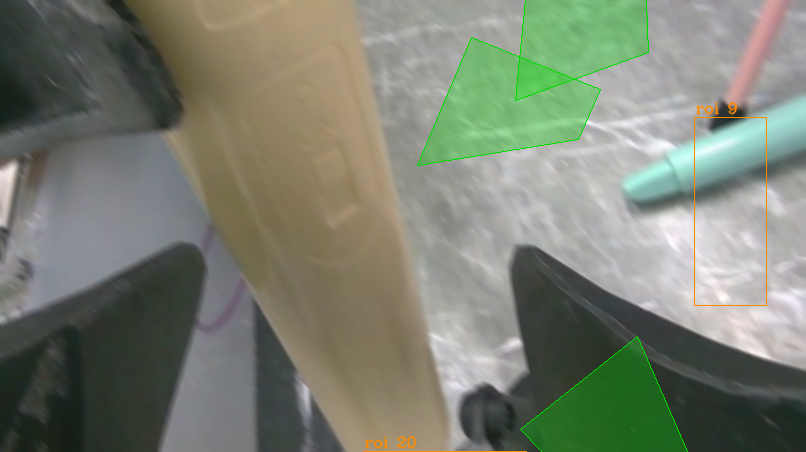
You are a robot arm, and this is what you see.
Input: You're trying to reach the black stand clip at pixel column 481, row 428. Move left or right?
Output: right
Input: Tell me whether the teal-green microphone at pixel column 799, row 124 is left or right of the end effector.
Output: right
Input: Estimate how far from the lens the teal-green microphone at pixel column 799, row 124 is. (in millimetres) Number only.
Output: 375
